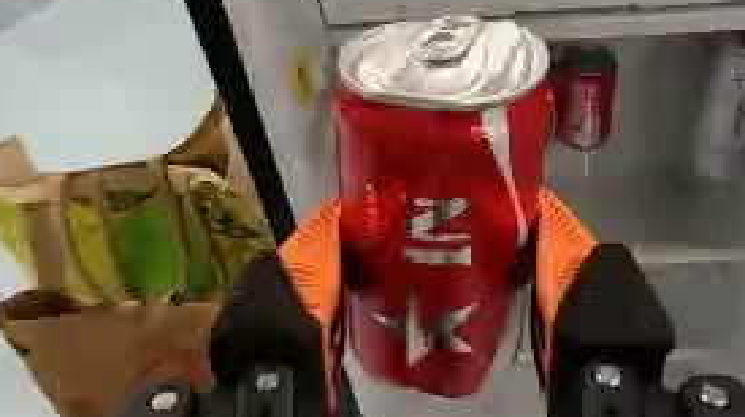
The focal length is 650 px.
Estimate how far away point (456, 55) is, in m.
0.173
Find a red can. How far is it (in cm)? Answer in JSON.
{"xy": [440, 101], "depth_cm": 16.0}
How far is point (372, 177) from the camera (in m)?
0.171
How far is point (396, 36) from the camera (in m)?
0.181
